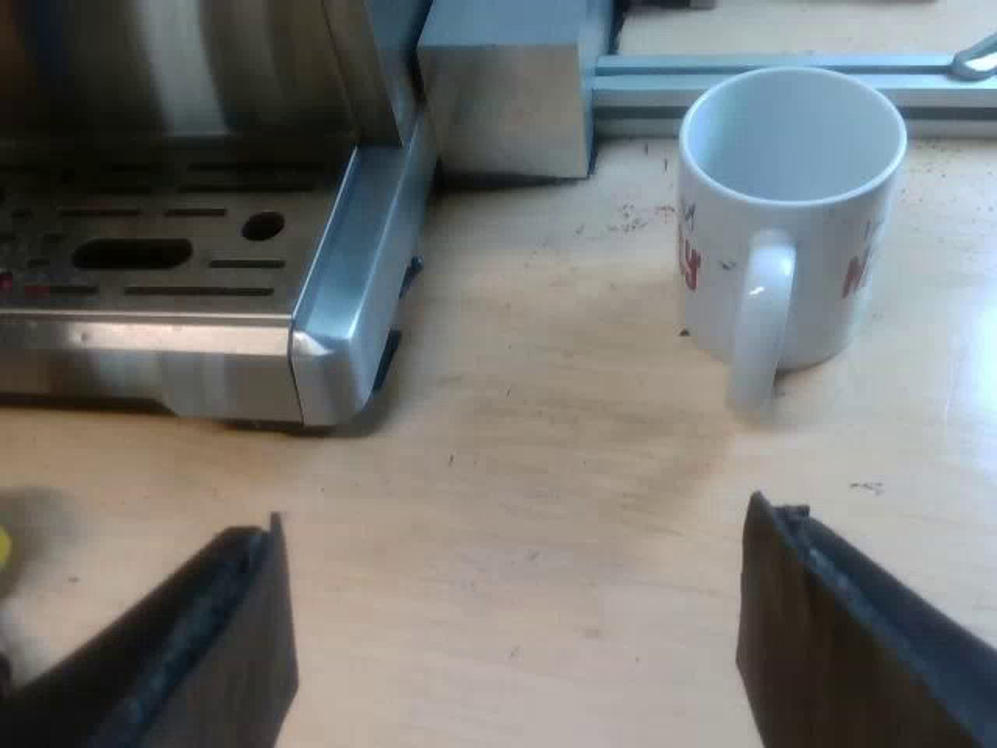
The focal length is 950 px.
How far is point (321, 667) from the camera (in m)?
0.351
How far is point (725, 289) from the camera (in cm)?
37.5
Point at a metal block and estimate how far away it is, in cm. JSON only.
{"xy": [505, 86], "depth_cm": 46.0}
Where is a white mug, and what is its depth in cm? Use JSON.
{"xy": [795, 187], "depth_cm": 41.7}
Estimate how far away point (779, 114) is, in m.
0.393
